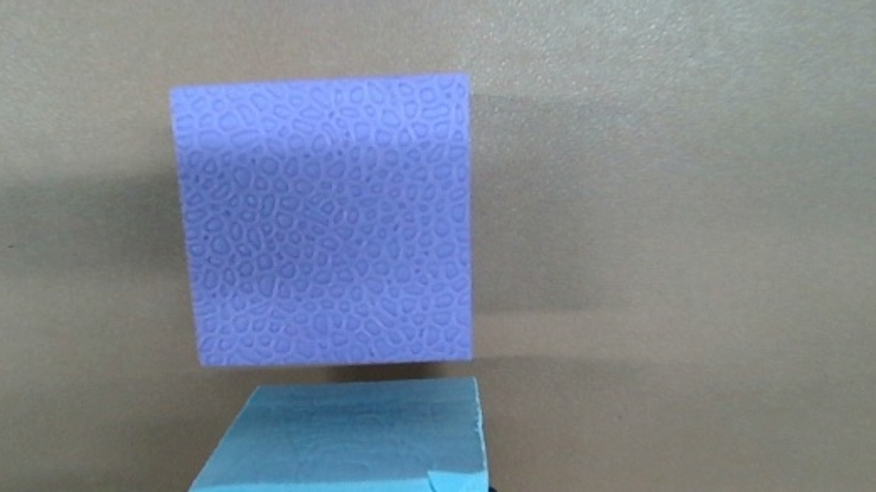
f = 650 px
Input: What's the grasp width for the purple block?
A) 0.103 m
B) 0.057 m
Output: B
